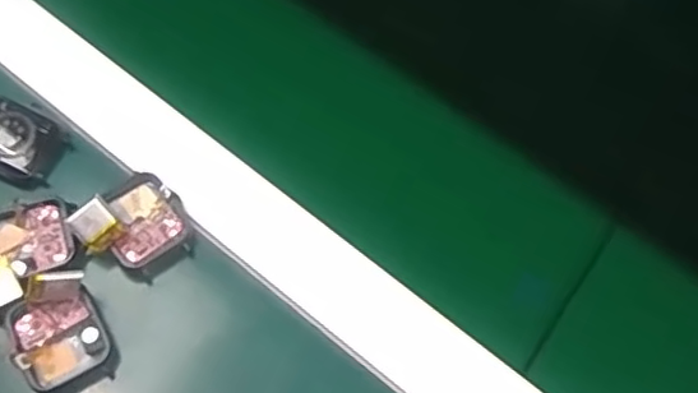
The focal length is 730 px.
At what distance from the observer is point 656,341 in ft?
1.68

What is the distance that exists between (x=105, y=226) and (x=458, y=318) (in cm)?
31.5

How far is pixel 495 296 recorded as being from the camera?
553 millimetres

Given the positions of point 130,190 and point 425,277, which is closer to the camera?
point 130,190

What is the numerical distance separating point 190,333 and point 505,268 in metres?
0.24

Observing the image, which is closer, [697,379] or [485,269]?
[697,379]

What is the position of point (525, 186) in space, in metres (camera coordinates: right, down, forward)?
(0.131, -0.007, 0.548)

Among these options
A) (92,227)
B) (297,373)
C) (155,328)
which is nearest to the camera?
(92,227)

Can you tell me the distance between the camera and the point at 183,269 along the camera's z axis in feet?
1.55

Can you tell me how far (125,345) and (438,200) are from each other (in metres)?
0.24

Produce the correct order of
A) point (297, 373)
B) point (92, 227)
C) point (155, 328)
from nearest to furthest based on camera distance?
point (92, 227)
point (155, 328)
point (297, 373)

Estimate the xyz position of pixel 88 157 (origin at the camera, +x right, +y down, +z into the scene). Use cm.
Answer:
(-13.3, -2.0, 36.5)

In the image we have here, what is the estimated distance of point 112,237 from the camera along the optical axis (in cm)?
32.4

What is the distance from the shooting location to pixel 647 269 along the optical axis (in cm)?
52.1

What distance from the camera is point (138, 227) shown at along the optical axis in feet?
1.09

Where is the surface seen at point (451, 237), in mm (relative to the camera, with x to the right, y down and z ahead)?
(77, 31, 551)

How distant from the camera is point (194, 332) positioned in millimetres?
487

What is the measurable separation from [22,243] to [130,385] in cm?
17.5

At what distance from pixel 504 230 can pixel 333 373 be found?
6.51 inches

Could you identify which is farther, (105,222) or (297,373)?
(297,373)

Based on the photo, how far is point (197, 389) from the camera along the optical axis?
493 millimetres

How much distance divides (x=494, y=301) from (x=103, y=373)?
1.060ft

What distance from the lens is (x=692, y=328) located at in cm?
50.1
